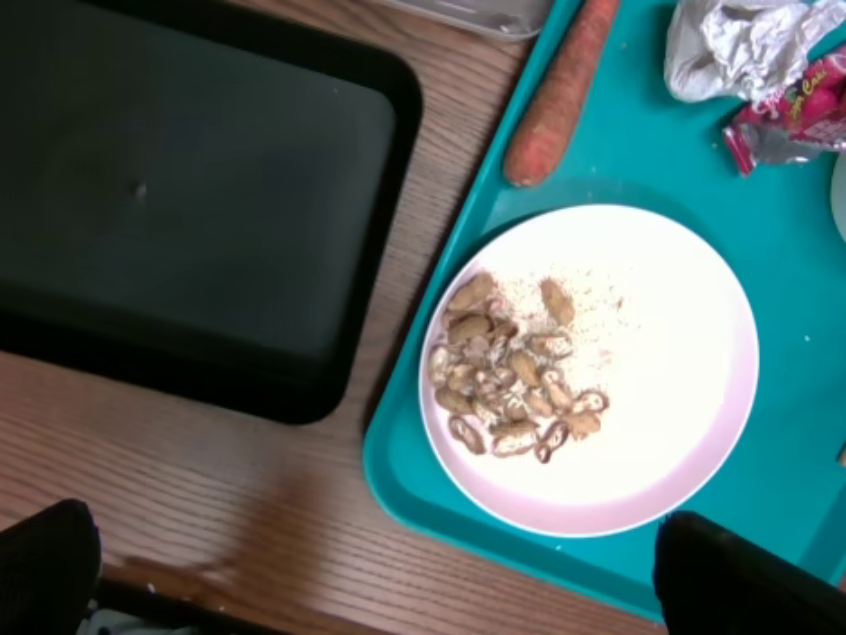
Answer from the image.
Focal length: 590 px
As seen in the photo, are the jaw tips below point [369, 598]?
no
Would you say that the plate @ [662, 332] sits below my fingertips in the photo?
no
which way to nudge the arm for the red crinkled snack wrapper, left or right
right
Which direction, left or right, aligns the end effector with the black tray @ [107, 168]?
left
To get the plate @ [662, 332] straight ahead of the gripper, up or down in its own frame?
down
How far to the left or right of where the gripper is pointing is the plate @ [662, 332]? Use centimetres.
right 16.0
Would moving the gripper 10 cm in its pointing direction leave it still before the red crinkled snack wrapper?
yes
